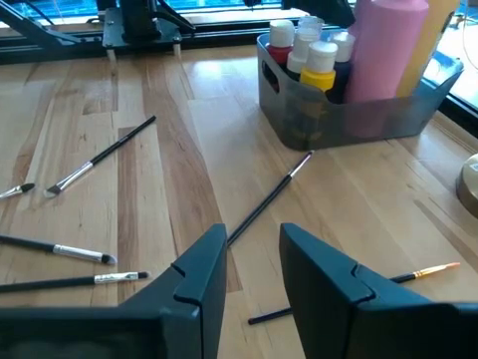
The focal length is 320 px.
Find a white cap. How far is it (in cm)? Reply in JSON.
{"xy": [282, 26], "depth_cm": 34.2}
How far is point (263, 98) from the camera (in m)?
0.40
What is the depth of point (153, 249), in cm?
25.5
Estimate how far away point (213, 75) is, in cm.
48.3
